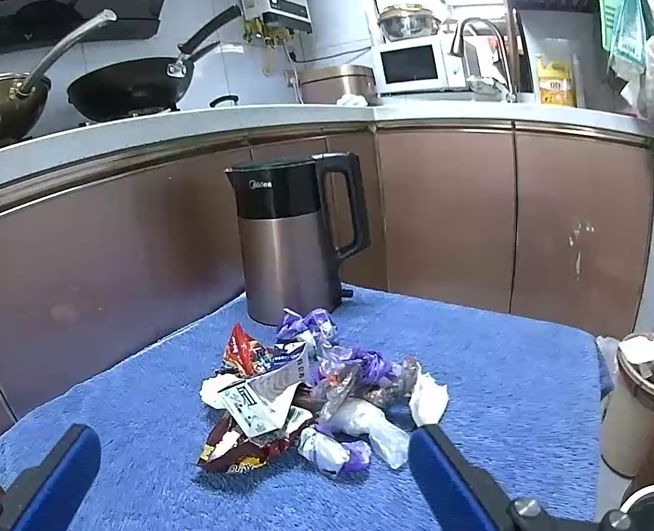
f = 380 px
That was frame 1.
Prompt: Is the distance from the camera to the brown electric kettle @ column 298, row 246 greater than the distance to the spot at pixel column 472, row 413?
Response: Yes

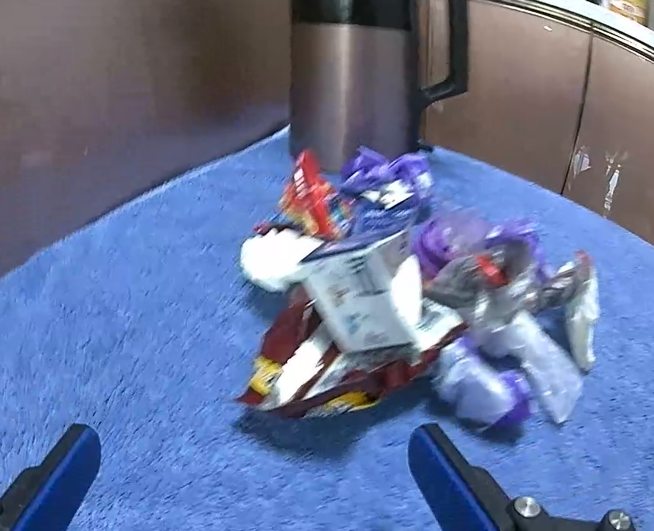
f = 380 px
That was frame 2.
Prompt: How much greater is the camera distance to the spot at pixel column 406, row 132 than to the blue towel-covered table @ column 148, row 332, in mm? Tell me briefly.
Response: The spot at pixel column 406, row 132 is farther by 191 mm.

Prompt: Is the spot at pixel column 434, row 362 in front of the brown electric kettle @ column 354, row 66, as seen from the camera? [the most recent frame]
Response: Yes

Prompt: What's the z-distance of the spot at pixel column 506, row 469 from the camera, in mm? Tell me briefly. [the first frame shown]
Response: It's about 272 mm away.

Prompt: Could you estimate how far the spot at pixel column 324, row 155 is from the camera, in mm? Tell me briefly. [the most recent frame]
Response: Roughly 407 mm from the viewpoint.

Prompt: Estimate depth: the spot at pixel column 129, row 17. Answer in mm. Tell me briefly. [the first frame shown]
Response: Estimated at 894 mm.

